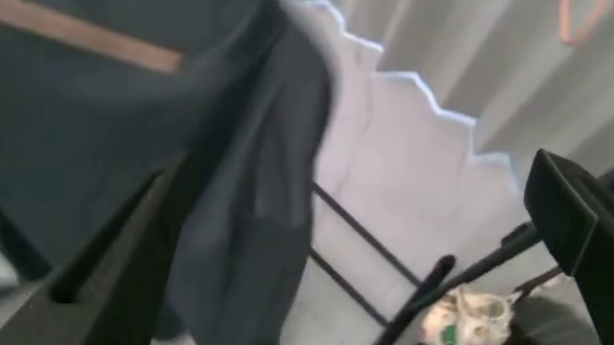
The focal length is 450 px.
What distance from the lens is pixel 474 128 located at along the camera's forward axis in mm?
1410

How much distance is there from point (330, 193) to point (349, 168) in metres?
0.104

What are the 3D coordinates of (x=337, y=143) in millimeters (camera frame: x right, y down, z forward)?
(90, -86, 1326)

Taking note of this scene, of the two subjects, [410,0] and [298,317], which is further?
[410,0]

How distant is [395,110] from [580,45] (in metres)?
0.552

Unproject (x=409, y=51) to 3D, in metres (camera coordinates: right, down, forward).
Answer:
(0.324, -0.381, 1.409)

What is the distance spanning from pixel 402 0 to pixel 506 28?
32.0 centimetres

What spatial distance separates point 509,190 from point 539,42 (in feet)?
1.500

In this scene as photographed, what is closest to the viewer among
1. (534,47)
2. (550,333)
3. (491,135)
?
(550,333)

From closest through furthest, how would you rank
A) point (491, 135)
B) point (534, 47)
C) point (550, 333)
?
point (550, 333)
point (534, 47)
point (491, 135)

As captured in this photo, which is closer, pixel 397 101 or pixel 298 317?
pixel 298 317

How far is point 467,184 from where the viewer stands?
1.338 meters

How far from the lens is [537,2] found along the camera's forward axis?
105.2 cm

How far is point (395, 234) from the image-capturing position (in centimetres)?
121.5

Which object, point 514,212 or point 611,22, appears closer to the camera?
point 611,22

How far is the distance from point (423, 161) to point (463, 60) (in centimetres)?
31.7

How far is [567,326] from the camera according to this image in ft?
2.887

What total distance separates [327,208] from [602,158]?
0.743m

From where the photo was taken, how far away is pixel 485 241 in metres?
1.257

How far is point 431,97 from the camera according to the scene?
1.464 m

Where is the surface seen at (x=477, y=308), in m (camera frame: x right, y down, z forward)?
(0.228, 0.182, 0.588)

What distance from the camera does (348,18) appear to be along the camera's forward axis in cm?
150.8

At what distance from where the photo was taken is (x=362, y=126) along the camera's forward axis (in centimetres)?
137.0
